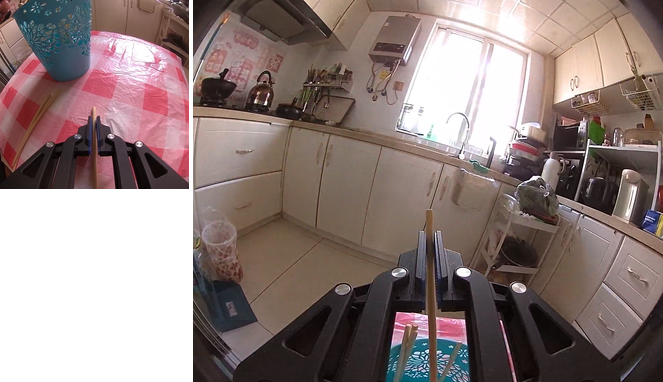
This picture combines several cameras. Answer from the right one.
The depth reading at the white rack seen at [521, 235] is 104.0 cm.
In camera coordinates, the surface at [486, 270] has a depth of 90.1 cm.
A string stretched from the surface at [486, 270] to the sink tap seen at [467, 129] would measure 111.6 cm.
